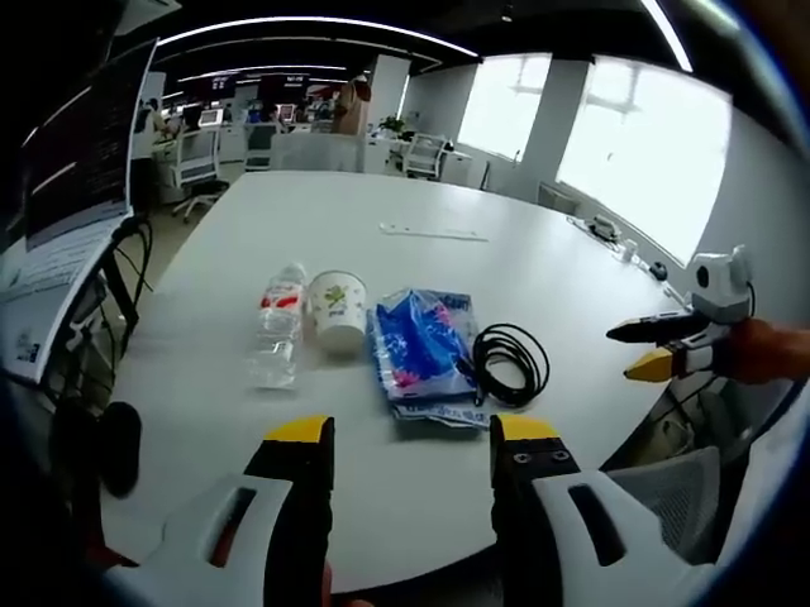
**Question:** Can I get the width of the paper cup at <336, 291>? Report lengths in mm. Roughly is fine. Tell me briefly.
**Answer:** Roughly 59 millimeters.

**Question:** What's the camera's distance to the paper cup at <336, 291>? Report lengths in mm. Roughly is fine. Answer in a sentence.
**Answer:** It's about 286 millimeters away.

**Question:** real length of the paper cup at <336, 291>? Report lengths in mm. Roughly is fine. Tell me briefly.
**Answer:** close to 95 millimeters

